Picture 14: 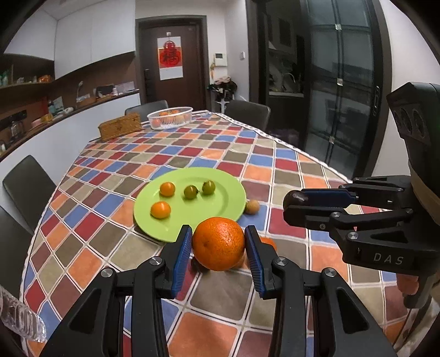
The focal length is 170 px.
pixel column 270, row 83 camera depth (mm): 2041
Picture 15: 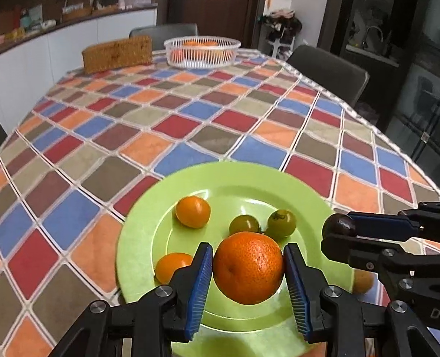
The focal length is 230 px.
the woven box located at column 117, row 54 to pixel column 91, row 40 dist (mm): 1115
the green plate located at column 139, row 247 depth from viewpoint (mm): 190
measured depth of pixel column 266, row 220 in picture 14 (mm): 290
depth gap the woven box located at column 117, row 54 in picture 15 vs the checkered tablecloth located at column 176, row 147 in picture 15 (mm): 316
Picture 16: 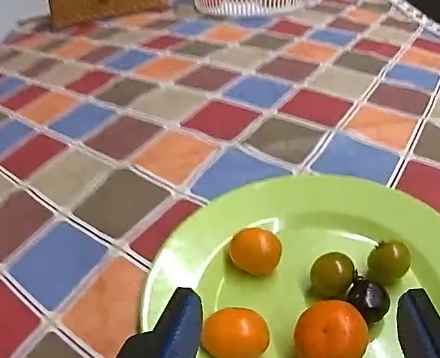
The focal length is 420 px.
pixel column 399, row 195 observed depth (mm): 296
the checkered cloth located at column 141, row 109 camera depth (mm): 478
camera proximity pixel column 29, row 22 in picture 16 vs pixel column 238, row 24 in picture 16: pixel column 238, row 24 in picture 16
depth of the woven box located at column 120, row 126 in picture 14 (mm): 792
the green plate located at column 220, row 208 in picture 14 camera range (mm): 315
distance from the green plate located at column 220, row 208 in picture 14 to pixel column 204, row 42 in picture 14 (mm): 2459
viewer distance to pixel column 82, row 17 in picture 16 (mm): 797
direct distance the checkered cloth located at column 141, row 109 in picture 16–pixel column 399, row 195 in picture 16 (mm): 306
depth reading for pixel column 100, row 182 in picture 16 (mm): 378
